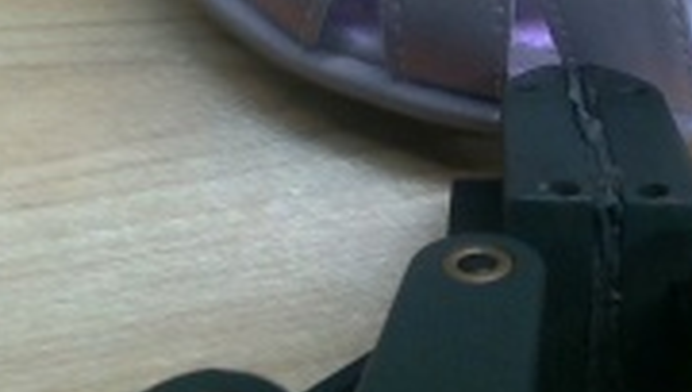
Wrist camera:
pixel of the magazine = No magazine visible
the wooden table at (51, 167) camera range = 118 millimetres
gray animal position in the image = Not found
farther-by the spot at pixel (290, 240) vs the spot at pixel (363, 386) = 53 millimetres
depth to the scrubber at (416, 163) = Scrubber not visible
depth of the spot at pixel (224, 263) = 115 millimetres
